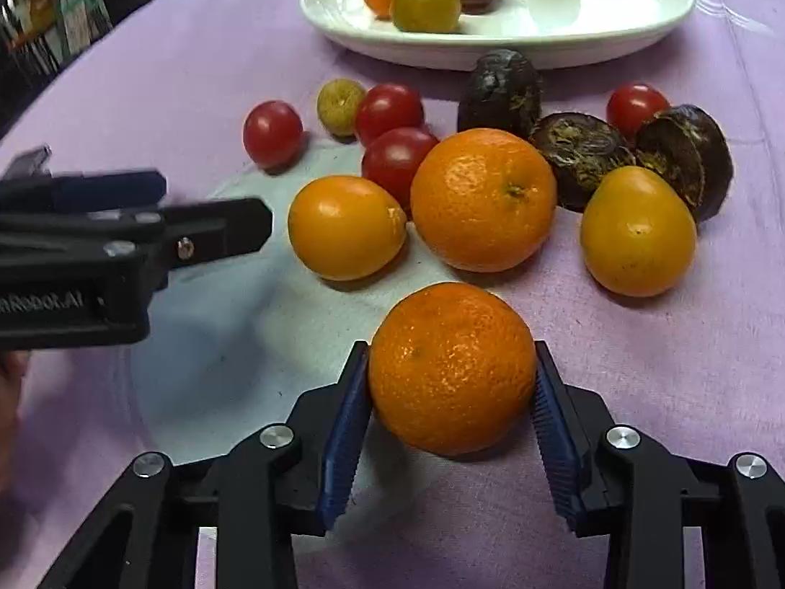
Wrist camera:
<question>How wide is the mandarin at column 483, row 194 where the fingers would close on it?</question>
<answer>1.7 in wide.</answer>
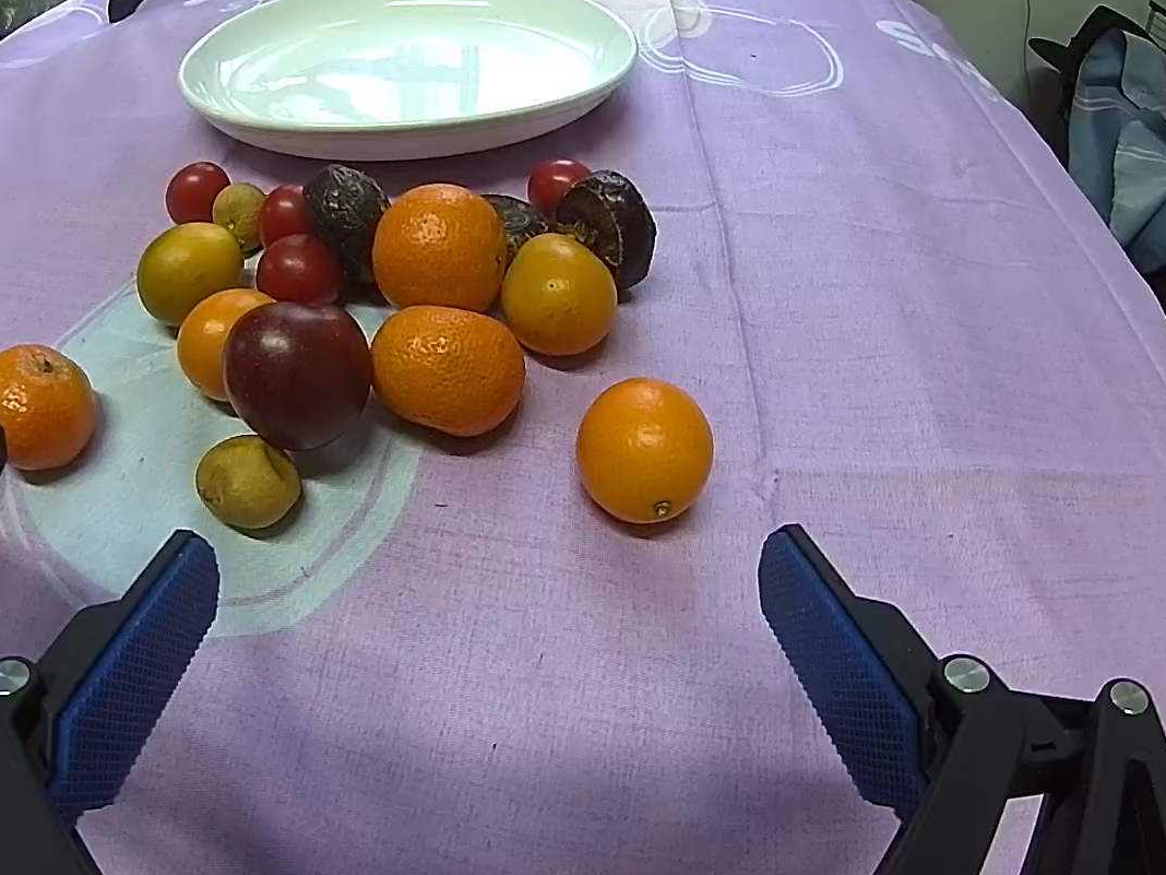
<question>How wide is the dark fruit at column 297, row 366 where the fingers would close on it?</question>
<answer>1.6 in wide.</answer>
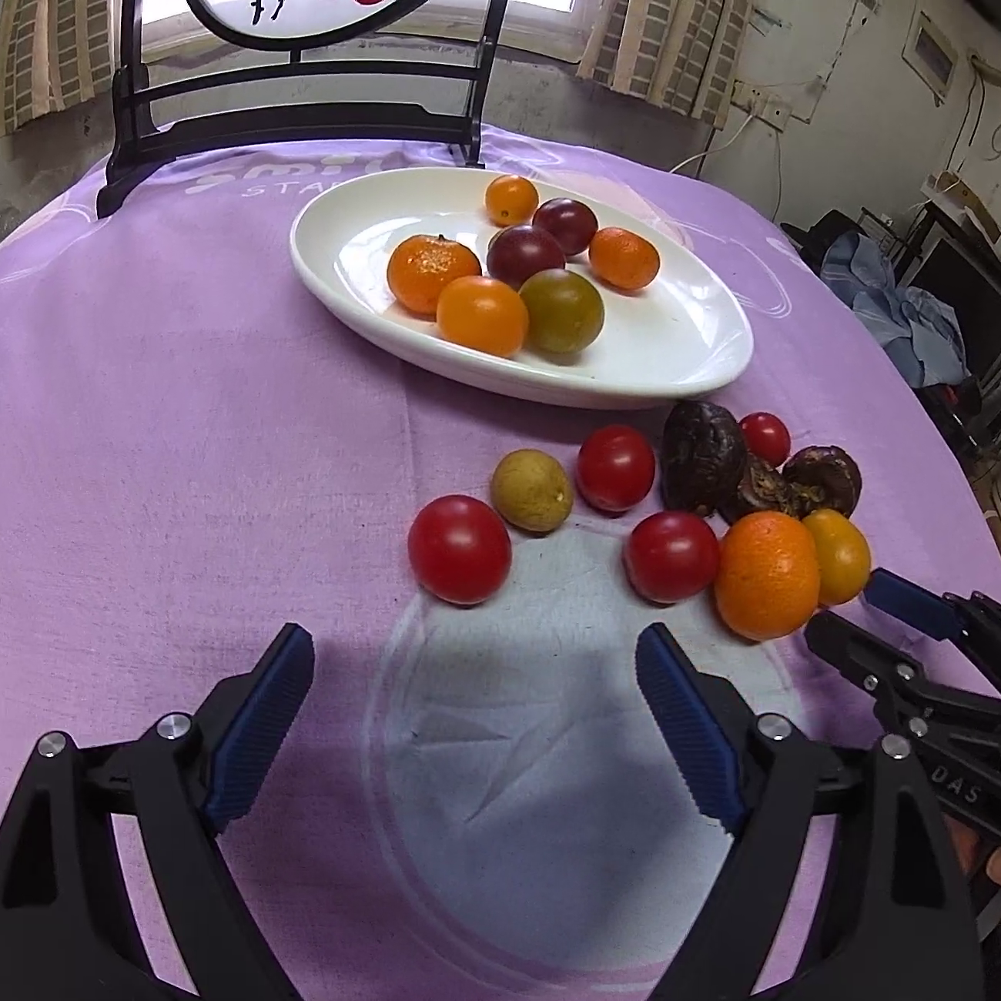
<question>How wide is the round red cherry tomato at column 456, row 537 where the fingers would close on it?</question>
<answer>1.2 in wide.</answer>
